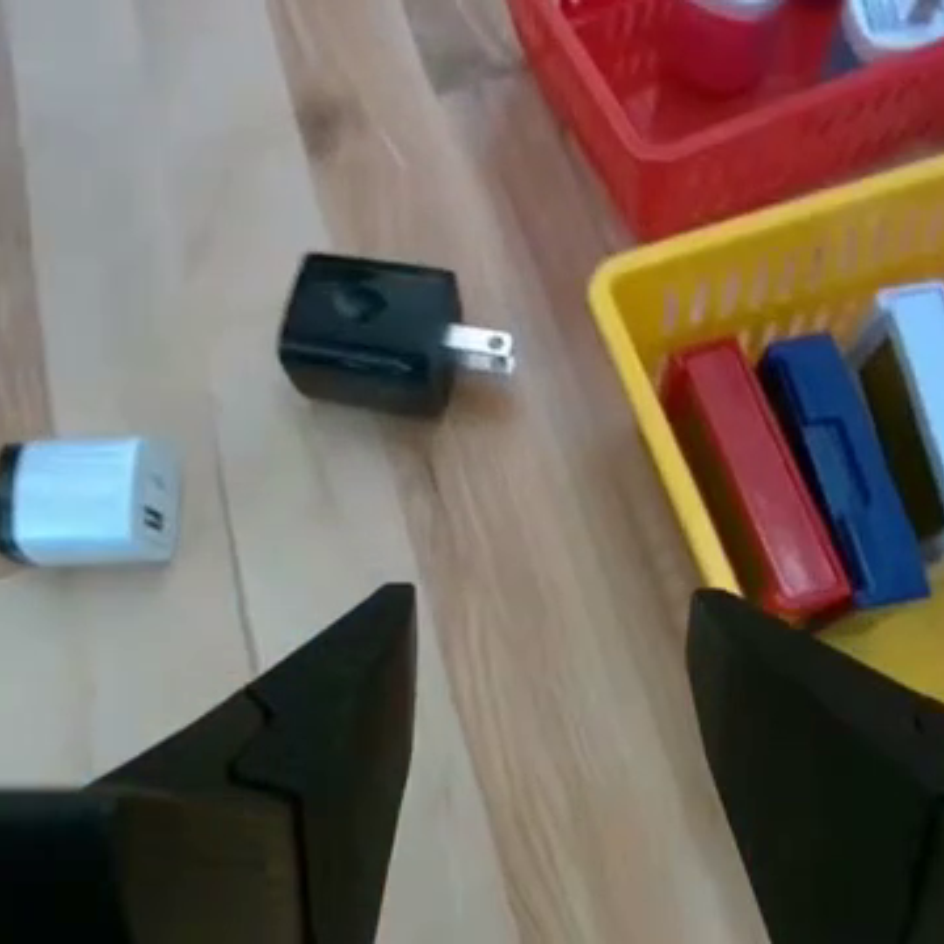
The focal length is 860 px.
Prompt: In a photo editor, should I drag the black plug charger at 371,331 right or left to bring it horizontally closer to the white charger at 85,499?
Response: left

Prompt: Rotate the picture 90 degrees clockwise. Does the black plug charger at 371,331 end up below or above the white charger at 85,499?
Response: below

Prompt: In top-left-origin pixel coordinates, would checking whether the y of the white charger at 85,499 is below the y of the black plug charger at 371,331 numerically return true?
Response: no

